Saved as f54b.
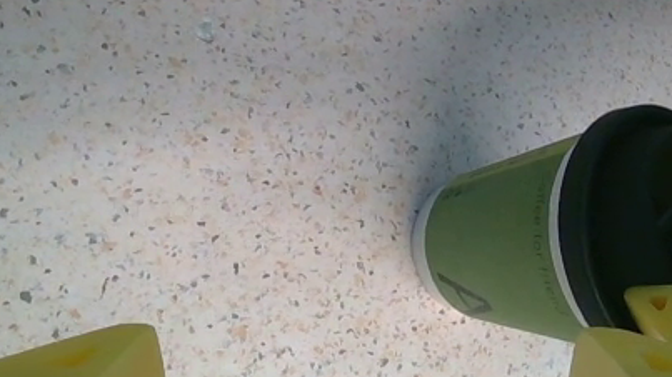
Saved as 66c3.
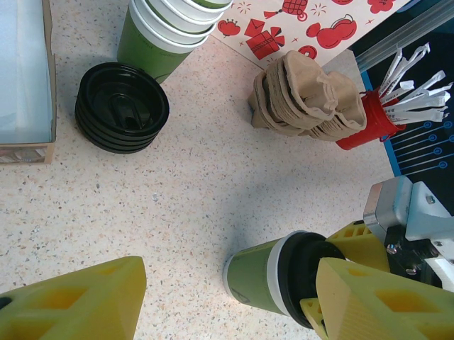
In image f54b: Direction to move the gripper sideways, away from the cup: left.
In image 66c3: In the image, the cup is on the left.
